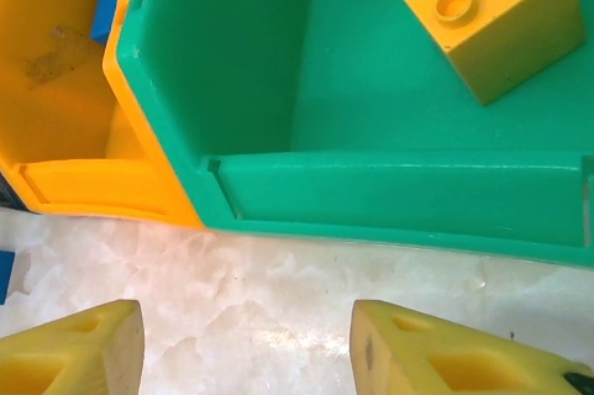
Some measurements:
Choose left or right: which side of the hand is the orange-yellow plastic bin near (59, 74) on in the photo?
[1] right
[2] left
[2]
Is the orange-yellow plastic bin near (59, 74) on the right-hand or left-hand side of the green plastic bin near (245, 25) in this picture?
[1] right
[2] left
[2]
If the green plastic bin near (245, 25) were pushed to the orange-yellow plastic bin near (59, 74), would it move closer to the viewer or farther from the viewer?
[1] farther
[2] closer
[1]
